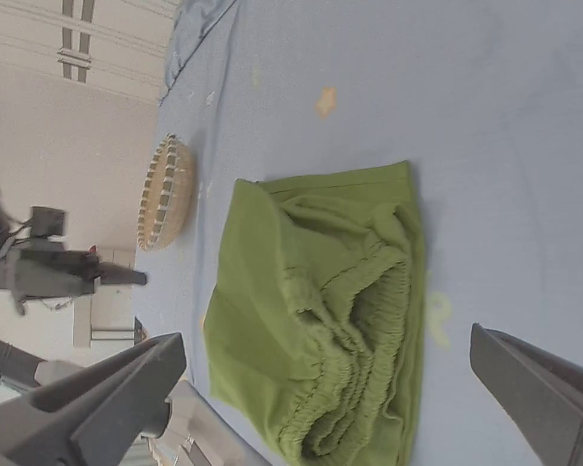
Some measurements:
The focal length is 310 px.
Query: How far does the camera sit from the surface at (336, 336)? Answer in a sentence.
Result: Along the camera's viewing axis, the surface at (336, 336) is 8.2 inches out.
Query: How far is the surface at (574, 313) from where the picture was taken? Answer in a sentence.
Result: The scene depth at the surface at (574, 313) is 4.9 inches.
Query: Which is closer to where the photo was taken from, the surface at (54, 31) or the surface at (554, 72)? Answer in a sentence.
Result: Of the surface at (554, 72) and the surface at (54, 31), the one nearer the lens is the surface at (554, 72).
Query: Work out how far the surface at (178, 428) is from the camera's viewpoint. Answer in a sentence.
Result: The scene depth at the surface at (178, 428) is 19.8 inches.
